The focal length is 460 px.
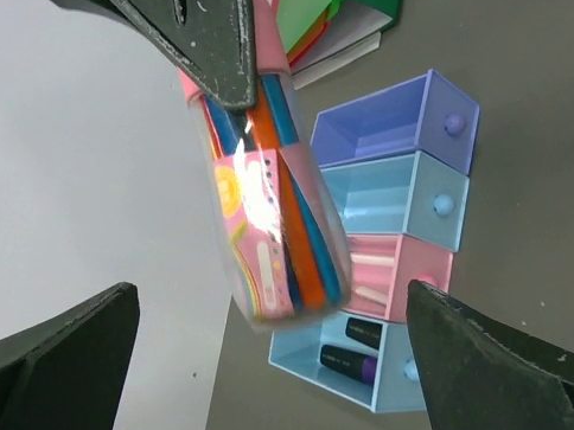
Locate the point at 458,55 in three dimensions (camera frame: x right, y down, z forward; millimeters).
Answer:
(180, -168, 501)

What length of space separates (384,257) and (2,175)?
0.487 meters

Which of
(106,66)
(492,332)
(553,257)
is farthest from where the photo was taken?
(106,66)

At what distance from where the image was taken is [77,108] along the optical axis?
63.8 centimetres

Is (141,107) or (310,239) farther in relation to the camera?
(141,107)

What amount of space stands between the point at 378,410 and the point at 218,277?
42.2 cm

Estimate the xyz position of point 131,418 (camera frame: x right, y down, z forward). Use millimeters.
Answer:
(-230, 301, 660)

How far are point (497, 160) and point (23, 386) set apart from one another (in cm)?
43.3

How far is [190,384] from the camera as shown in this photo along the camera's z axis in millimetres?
715

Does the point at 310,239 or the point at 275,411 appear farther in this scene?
the point at 275,411

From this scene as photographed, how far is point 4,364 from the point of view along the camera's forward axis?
0.080m

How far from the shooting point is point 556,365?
8.1 centimetres

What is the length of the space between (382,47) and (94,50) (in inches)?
15.73

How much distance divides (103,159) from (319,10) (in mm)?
357

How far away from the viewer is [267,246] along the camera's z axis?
0.161 m

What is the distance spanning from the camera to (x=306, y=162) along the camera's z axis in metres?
0.169

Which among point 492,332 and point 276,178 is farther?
point 276,178

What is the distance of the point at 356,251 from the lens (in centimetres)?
52.6

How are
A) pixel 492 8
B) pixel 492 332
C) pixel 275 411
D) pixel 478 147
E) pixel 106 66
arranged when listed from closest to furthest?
1. pixel 492 332
2. pixel 478 147
3. pixel 492 8
4. pixel 275 411
5. pixel 106 66

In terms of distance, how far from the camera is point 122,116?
0.675m

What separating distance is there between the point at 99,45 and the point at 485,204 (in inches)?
21.90

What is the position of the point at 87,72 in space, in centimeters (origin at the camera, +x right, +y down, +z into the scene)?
(-28.2, -20.1, 64.7)

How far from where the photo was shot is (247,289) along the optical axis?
0.548ft
